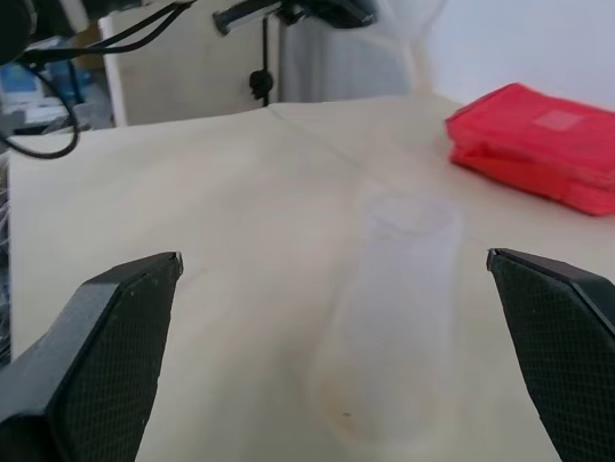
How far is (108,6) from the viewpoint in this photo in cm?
32.1

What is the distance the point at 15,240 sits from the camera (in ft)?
1.41

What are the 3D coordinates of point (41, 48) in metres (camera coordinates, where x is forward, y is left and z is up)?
(0.331, 0.196, 0.134)

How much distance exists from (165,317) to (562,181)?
554mm

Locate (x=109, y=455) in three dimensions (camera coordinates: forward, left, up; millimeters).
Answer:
(66, 29, -33)

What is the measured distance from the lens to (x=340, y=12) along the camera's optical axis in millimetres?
321

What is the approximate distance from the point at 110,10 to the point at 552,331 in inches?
14.04

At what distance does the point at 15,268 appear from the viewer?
39.5 centimetres

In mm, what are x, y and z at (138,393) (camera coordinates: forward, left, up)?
(76, 28, -27)

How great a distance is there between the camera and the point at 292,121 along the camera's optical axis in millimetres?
774

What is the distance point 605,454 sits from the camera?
0.06 meters

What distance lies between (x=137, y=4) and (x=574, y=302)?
0.36 metres

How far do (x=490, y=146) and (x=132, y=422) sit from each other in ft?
1.92

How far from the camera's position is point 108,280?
7.8cm

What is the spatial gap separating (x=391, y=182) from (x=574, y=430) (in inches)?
20.00

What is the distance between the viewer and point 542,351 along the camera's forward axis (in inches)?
3.13

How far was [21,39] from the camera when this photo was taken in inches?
11.62
